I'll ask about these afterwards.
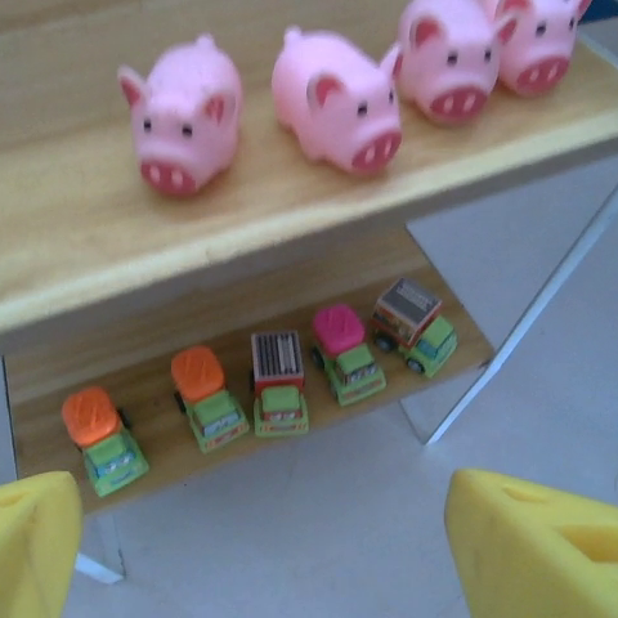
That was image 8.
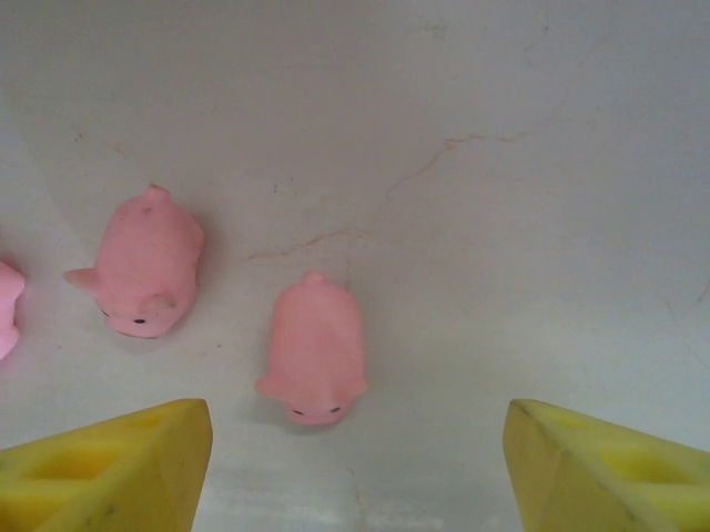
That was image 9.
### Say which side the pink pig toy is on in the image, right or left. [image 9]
left

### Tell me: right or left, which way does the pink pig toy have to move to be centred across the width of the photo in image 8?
right

